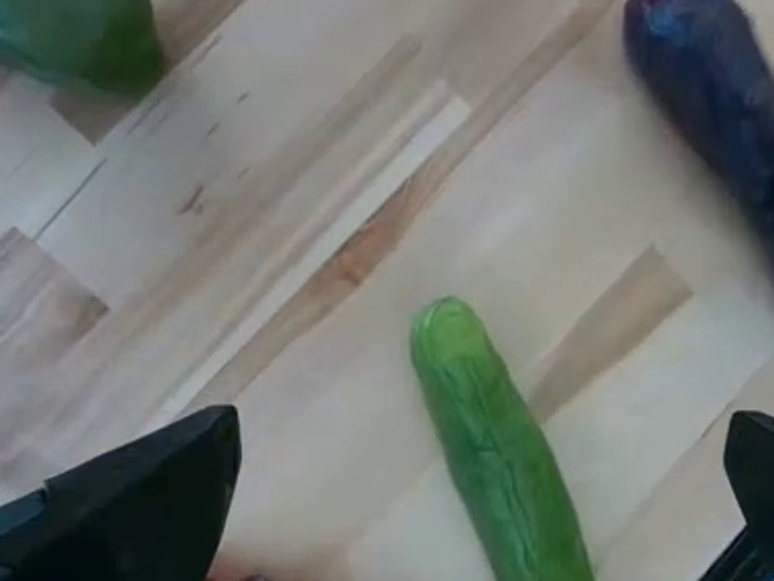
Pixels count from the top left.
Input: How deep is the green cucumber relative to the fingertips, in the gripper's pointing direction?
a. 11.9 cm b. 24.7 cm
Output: a
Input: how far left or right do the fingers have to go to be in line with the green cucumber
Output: 1.7 cm to the right
